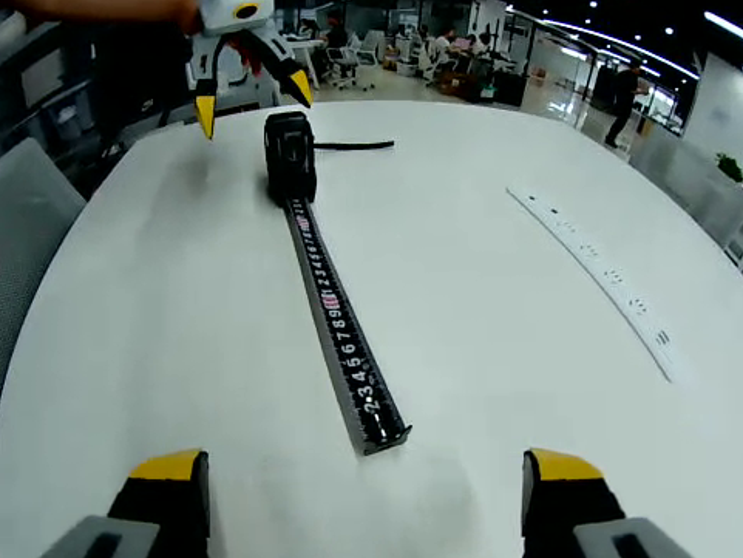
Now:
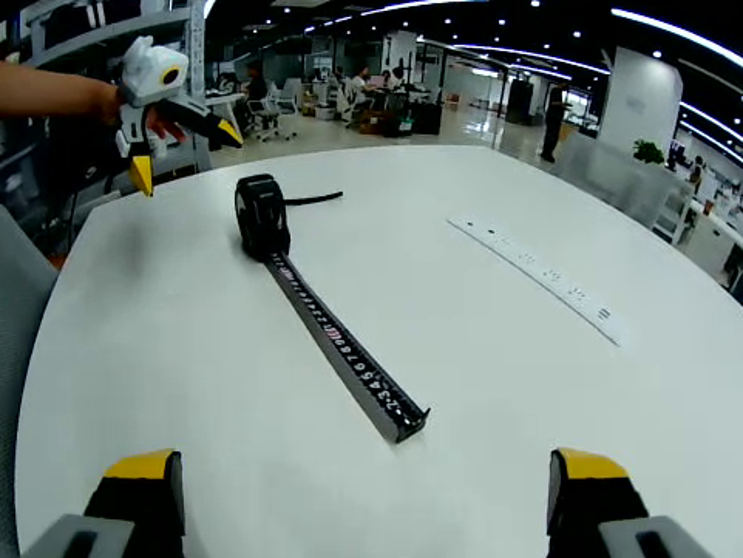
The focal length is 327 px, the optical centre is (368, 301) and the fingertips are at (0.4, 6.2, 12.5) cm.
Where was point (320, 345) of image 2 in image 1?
[313, 313]
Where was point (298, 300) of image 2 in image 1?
[305, 256]
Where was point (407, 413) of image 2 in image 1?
[386, 421]
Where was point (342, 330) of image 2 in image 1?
[342, 298]
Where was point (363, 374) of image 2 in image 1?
[349, 360]
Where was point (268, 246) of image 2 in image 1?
[291, 190]
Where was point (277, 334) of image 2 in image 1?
[276, 293]
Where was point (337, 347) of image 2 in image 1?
[329, 319]
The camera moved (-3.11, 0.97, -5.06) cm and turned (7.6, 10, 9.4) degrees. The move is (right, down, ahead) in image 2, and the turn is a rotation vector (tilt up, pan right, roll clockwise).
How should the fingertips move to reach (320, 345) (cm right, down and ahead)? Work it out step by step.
Same point in image 1: (313, 313)
Lens distortion: small
With the camera's turn undone = (313, 313) rotated by (-7.6, -10, -9.4) degrees = (257, 373)
Disparity in x = 257 - 320 = -63 px
Pixels from centre = 257 - 368 = -111 px
Depth = (focal length * move right - pixels from centre * move ahead) / disparity = (327 * (-3.11) - (-111) * (-5.06)) / (-63) = (-1016.97 - 561.66) / (-63) = -1578.63 / (-63) = 25.1 cm
Right of the camera = (x - centre x) * depth / focal length = (320 - 368) * 25.1 / 327 = -3.7 cm
Down from the camera = (y - centre y) * depth / focal length = (345 - 301) * 25.1 / 327 = 3.4 cm
From the fingertips = (right, down, depth) - fingertips = (-3.7, 3.4, 25.1) - (0.4, 6.2, 12.5) = (-4.1, -2.8, 12.6) cm
Would closing now pinch that exact spot? no
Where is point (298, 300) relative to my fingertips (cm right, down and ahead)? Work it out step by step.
Same point in image 1: (305, 256)
Lens distortion: small
With the camera's turn undone = (305, 256) rotated by (-7.6, -10, -9.4) degrees = (241, 315)
Disparity in x = 241 - 298 = -57 px
Pixels from centre = 241 - 368 = -127 px
Depth = (focal length * move right - pixels from centre * move ahead) / disparity = (327 * (-3.11) - (-127) * (-5.06)) / (-57) = (-1016.97 - 642.62) / (-57) = -1659.59 / (-57) = 29.1 cm
Right of the camera = (x - centre x) * depth / focal length = (298 - 368) * 29.1 / 327 = -6.2 cm
Down from the camera = (y - centre y) * depth / focal length = (300 - 301) * 29.1 / 327 = -0.1 cm
From the fingertips = (right, down, depth) - fingertips = (-6.2, -0.1, 29.1) - (0.4, 6.2, 12.5) = (-6.6, -6.3, 16.6) cm
Would closing now pinch that exact spot? no
